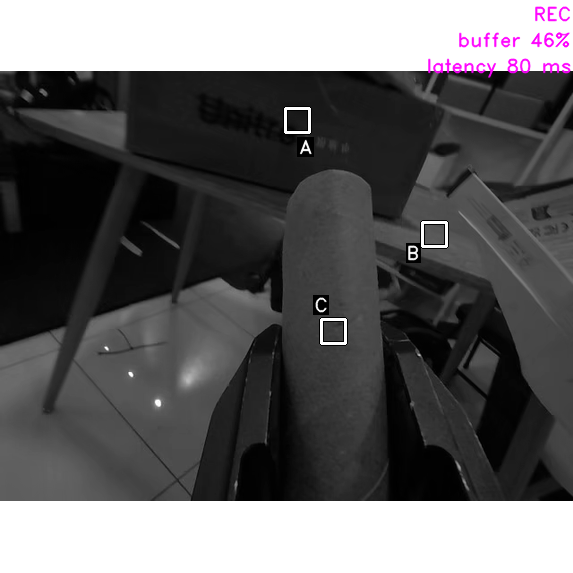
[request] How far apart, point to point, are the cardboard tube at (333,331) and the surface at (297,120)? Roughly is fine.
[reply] 542 mm
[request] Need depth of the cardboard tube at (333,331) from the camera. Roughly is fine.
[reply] 77 mm
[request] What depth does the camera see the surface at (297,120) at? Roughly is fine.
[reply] 554 mm
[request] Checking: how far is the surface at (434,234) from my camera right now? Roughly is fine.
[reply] 655 mm
